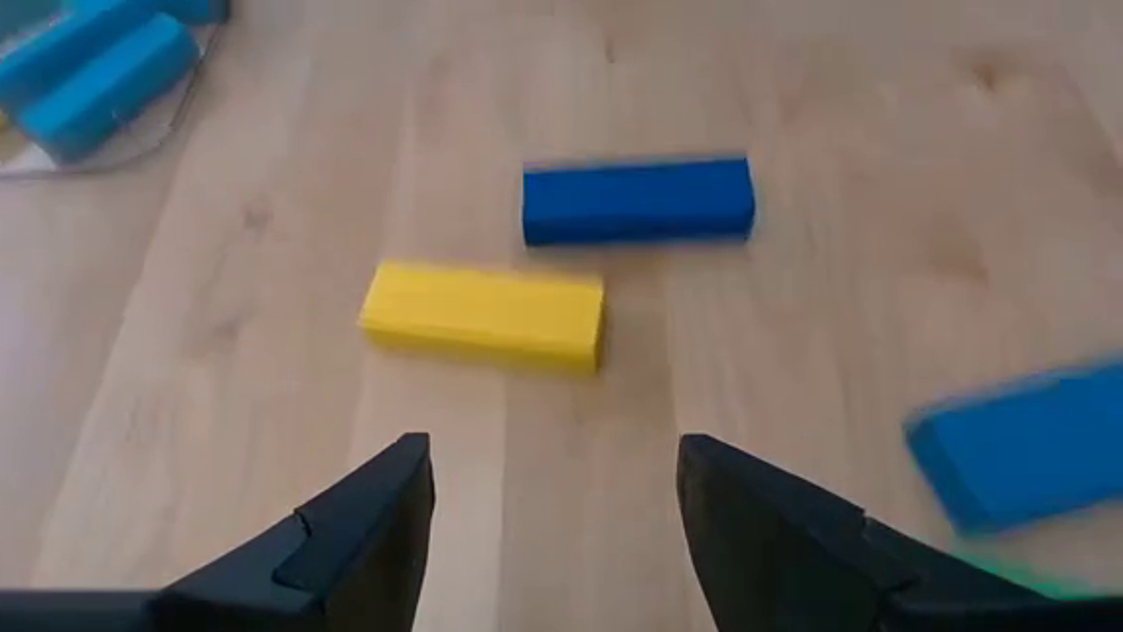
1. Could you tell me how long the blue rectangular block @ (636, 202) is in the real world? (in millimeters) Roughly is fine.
71 mm.
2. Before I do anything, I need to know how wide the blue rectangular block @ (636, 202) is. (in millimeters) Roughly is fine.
27 mm.
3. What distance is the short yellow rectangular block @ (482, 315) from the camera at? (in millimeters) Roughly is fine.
189 mm.
